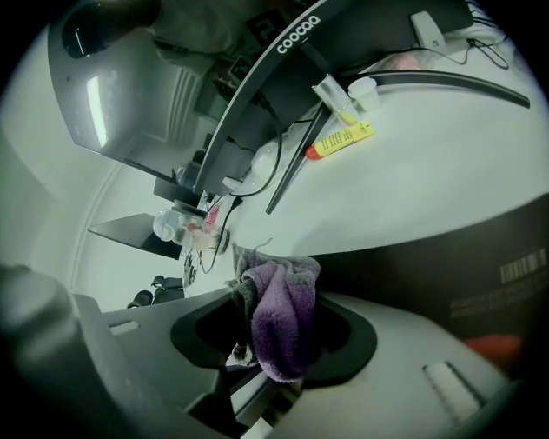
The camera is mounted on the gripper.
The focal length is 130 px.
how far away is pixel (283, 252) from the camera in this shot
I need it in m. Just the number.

0.149

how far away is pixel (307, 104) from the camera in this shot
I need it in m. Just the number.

0.184

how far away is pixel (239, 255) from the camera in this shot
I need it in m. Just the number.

0.097

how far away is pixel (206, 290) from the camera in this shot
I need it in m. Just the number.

0.365

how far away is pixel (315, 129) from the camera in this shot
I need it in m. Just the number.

0.150

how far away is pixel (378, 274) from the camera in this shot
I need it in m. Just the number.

0.067

